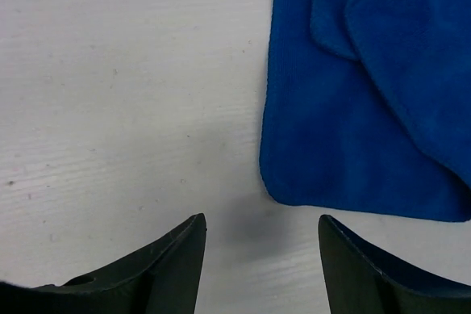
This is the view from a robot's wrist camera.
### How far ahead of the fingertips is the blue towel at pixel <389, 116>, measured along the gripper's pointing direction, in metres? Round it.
0.07 m

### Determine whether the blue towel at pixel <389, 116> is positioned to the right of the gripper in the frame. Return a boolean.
true

